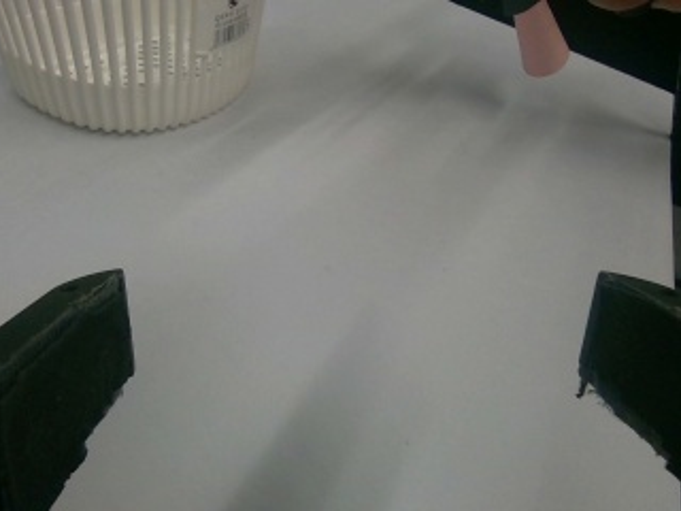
**distance camera the basket seen at <124, 58>
A rough figure will do. (Use 'N/A' if it's out of view.)**
Approximately 22 cm

**Which one's nearer, point <279, 420> or point <364, 22>?**
Point <279, 420>

